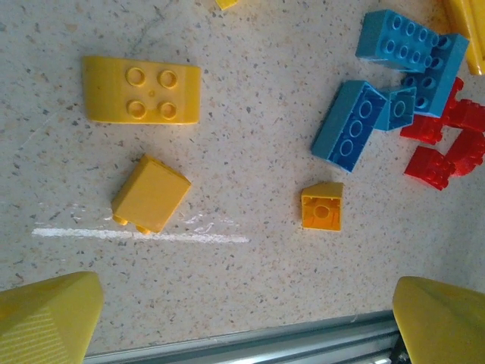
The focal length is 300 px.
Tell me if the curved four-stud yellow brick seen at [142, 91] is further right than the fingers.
no
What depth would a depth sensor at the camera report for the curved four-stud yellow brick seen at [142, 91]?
15.0 cm
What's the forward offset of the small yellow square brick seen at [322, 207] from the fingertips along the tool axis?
13.7 cm
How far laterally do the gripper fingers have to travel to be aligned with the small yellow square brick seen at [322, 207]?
right by 6.1 cm
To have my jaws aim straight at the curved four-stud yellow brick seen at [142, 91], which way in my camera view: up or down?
up
